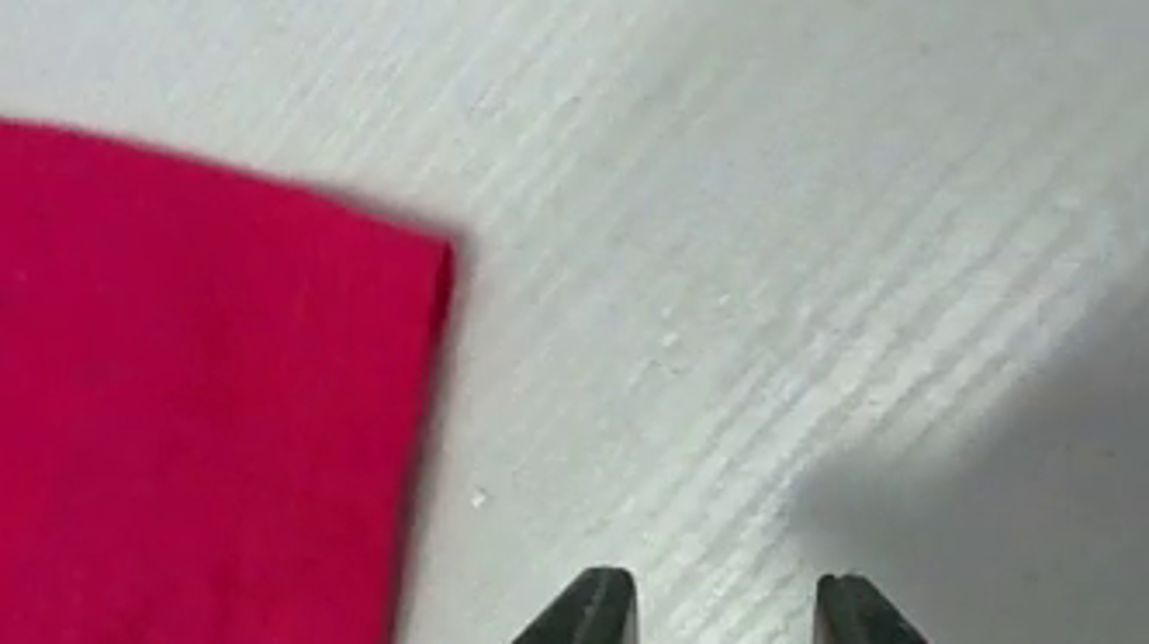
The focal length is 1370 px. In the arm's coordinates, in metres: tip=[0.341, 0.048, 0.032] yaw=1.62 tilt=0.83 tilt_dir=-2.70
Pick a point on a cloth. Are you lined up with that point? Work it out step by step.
Cloth: pixel (22, 424)
Going straight down, the gripper lands at: (795, 528)
Error right in the picture ≈ -0.134 m
Error up in the picture ≈ 0.008 m
Picture right, in the arm's axes = (cos(yaw), sin(yaw)) = (cos(1.62), sin(1.62)) = (-0.049, 0.999)
Picture up, in the arm's axes = (-sin(yaw), cos(yaw)) = (-0.999, -0.049)
Move = error right · picture right + error up · picture up = -0.134 · (-0.049, 0.999) + 0.008 · (-0.999, -0.049) = (-0.001, -0.134) m
New position = tip + move = (0.341, 0.048) + (-0.001, -0.134) = (0.340, -0.086) m
Distance to move = √((-0.001)² + (-0.134)²) = 0.134 m
Lined up (within 0.02 m)? 0.134 ≥ 0.02, so no
